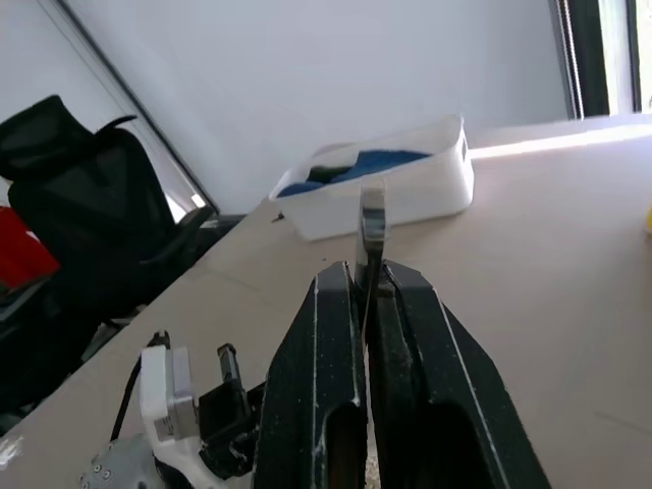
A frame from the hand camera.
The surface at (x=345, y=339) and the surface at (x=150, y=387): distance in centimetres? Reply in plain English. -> They're about 20.7 centimeters apart.
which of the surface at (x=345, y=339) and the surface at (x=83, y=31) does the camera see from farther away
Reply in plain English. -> My answer is the surface at (x=83, y=31).
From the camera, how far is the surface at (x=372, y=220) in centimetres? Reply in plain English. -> About 7.0 centimeters from the camera.
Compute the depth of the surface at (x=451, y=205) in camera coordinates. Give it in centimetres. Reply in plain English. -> Roughly 47.6 centimeters from the viewpoint.
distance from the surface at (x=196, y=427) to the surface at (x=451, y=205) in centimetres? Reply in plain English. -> Close to 36.5 centimeters.
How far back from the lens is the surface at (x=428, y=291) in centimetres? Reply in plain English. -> The camera is 7.4 centimeters from the surface at (x=428, y=291).
